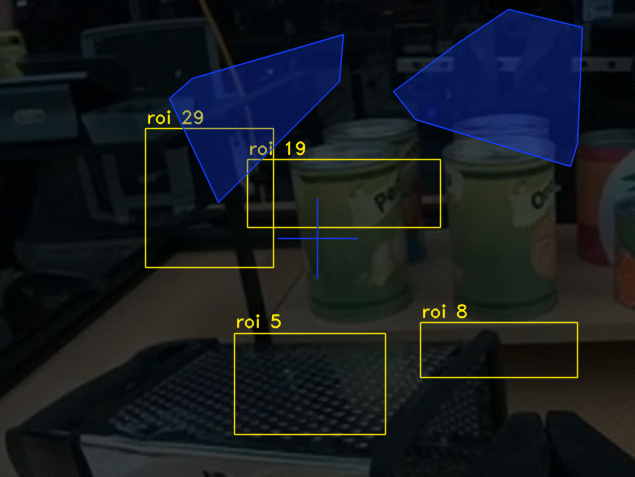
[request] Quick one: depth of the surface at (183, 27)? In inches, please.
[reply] 120.6
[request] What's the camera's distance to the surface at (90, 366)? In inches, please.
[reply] 23.1
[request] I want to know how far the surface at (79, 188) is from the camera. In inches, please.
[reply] 142.4
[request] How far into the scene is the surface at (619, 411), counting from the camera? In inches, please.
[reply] 16.5
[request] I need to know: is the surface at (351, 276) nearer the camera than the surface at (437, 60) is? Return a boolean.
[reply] True
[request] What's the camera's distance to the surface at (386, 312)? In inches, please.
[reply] 18.9
